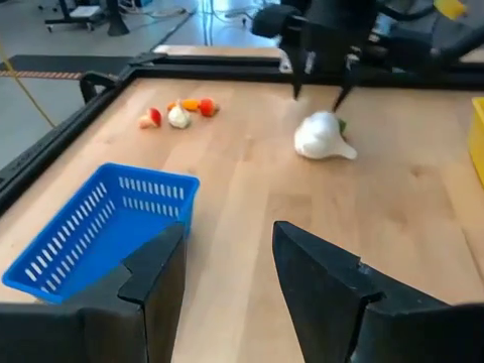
To reach the garlic bulb seen at (x=321, y=142), the hand has to go right.
The straight-line distance between the gripper tips and the blue basket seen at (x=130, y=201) is 265 millimetres.
